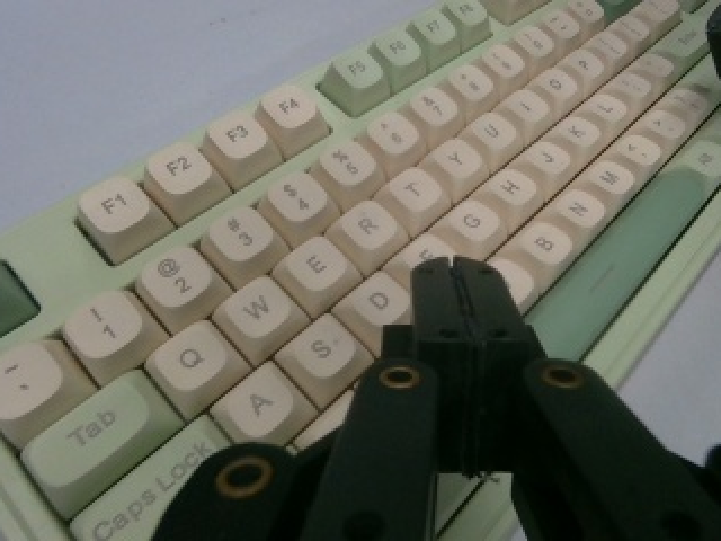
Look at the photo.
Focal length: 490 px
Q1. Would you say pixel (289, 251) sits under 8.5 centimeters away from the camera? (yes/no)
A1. no

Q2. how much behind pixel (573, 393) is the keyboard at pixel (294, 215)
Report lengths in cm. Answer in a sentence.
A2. Behind pixel (573, 393), at a greater camera distance, sits the keyboard at pixel (294, 215), by 7.0 centimeters.

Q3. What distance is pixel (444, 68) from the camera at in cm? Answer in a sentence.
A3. The distance between the camera and pixel (444, 68) comes out to 17.7 centimeters.

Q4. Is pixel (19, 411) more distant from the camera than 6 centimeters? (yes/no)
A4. yes

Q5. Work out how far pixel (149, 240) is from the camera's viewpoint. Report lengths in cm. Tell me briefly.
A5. The camera sees pixel (149, 240) at a depth of 13.4 centimeters.

